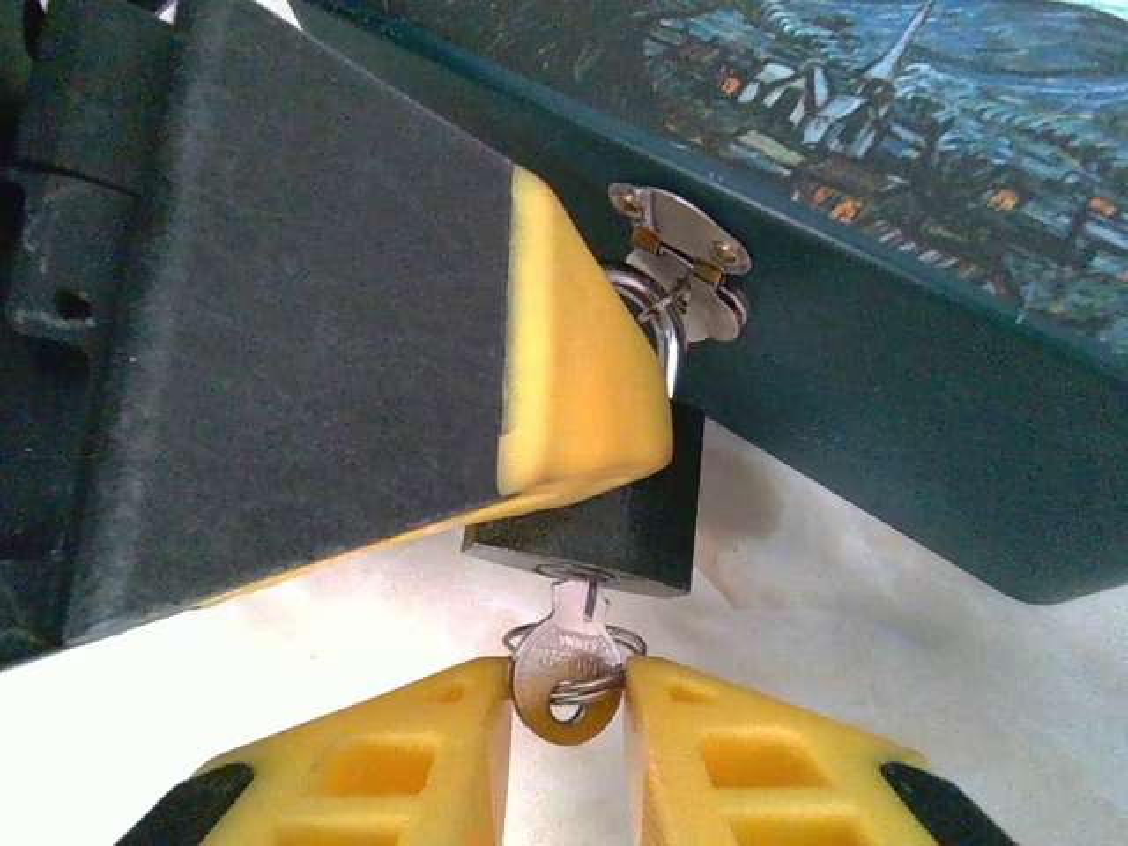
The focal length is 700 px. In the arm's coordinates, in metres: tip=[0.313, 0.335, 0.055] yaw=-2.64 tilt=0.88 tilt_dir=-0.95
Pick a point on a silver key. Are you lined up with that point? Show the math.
Silver key: at (570, 656)
Where the gripper would land if lowered vertically: (569, 692)
Gap right in the picture ≈ 0.001 m
Gap up in the picture ≈ 0.004 m
Picture right, in the arm's axes = (cos(yaw), sin(yaw)) = (cos(-2.64), sin(-2.64)) = (-0.877, -0.481)
Picture up, in the arm's axes = (-sin(yaw), cos(yaw)) = (0.481, -0.877)
Move = gap right × picture right + gap up × picture up = 0.001 × (-0.877, -0.481) + 0.004 × (0.481, -0.877) = (0.001, -0.004) m
Goal = tip + move = (0.313, 0.335) + (0.001, -0.004) = (0.314, 0.331) m
Length of the move = √(0.001² + (-0.004)²) = 0.004 m
Lined up (within 0.02 m)? 0.004 < 0.02, so yes
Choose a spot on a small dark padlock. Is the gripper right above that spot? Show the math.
Small dark padlock: at (617, 524)
Where the gripper would land if lowered vertically: (569, 692)
Gap right in the picture ≈ 0.008 m
Gap up in the picture ≈ 0.022 m
Picture right, in the arm's axes = (cos(yaw), sin(yaw)) = (cos(-2.64), sin(-2.64)) = (-0.877, -0.481)
Picture up, in the arm's axes = (-sin(yaw), cos(yaw)) = (0.481, -0.877)
Move = gap right × picture right + gap up × picture up = 0.008 × (-0.877, -0.481) + 0.022 × (0.481, -0.877) = (0.004, -0.023) m
Goal = tip + move = (0.313, 0.335) + (0.004, -0.023) = (0.317, 0.312) m
Length of the move = √(0.004² + (-0.023)²) = 0.023 m
Lined up (within 0.02 m)? 0.023 ≥ 0.02, so no
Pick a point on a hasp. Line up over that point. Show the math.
Hasp: at (681, 265)
Where the gripper would land if lowered vertically: (569, 692)
Gap right in the picture ≈ 0.019 m
Gap up in the picture ≈ 0.060 m
Picture right, in the arm's axes = (cos(yaw), sin(yaw)) = (cos(-2.64), sin(-2.64)) = (-0.877, -0.481)
Picture up, in the arm's axes = (-sin(yaw), cos(yaw)) = (0.481, -0.877)
Move = gap right × picture right + gap up × picture up = 0.019 × (-0.877, -0.481) + 0.060 × (0.481, -0.877) = (0.012, -0.062) m
Goal = tip + move = (0.313, 0.335) + (0.012, -0.062) = (0.325, 0.273) m
Length of the move = √(0.012² + (-0.062)²) = 0.063 m
Lined up before moving (within 0.02 m)? 0.063 ≥ 0.02, so no
